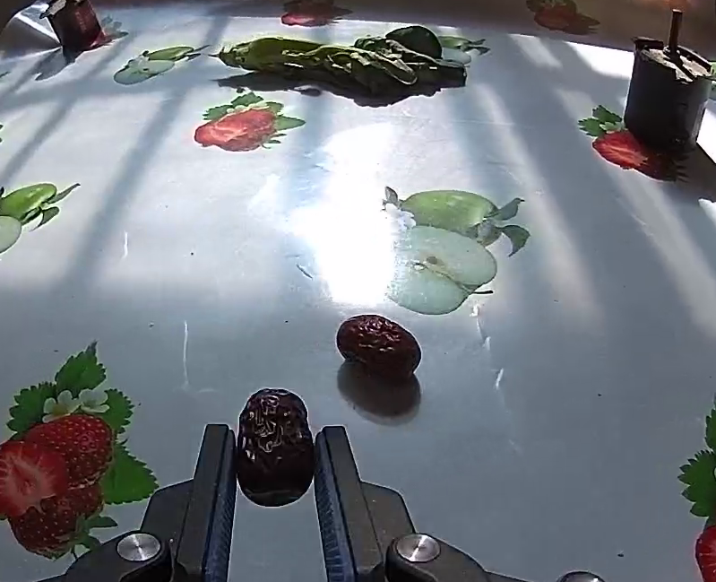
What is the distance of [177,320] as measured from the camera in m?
0.229

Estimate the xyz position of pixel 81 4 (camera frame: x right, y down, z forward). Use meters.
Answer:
(-0.319, -0.350, 0.536)

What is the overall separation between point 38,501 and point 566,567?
0.185m

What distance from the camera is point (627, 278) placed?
0.786 ft

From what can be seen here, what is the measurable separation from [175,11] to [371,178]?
45.6 cm

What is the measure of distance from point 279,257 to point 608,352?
0.505ft

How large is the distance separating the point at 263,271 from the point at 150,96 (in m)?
0.257

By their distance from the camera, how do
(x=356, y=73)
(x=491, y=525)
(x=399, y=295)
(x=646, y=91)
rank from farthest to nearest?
(x=356, y=73)
(x=646, y=91)
(x=399, y=295)
(x=491, y=525)

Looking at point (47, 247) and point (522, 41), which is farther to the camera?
point (522, 41)

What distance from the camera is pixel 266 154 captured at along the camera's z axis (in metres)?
0.326

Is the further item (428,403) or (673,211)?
(673,211)

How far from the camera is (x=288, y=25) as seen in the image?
51.7 cm

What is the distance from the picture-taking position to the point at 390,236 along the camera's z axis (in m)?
0.265

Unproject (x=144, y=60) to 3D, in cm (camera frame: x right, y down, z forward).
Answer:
(-20.4, -23.2, 48.3)

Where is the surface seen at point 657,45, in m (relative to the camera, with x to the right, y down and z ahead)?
(0.218, -0.169, 0.319)

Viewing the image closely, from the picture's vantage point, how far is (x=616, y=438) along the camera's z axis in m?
0.182

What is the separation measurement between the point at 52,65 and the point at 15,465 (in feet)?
1.730

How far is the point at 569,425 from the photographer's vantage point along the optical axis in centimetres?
18.8

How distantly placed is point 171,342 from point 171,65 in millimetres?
350

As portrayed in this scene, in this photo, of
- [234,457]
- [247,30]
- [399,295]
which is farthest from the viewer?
[247,30]

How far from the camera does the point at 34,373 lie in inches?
8.22

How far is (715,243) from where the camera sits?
25.6 cm

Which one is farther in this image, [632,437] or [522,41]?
[522,41]
